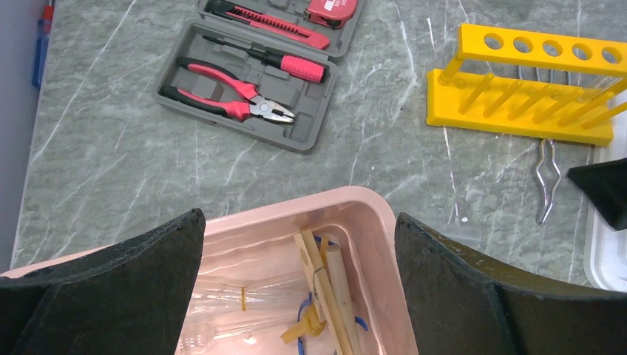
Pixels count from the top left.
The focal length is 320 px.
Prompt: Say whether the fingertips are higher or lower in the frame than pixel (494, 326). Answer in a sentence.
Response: The fingertips are higher in the frame.

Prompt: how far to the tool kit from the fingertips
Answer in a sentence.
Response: Distance is 0.294 meters.

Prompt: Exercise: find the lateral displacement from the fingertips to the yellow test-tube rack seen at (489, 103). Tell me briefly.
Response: Estimate: 0.228 meters to the right.

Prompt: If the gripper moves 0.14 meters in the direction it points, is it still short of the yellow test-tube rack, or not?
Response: yes

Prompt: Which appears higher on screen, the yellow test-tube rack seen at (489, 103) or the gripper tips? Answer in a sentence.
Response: In the camera image, the yellow test-tube rack seen at (489, 103) appears higher than the gripper tips.

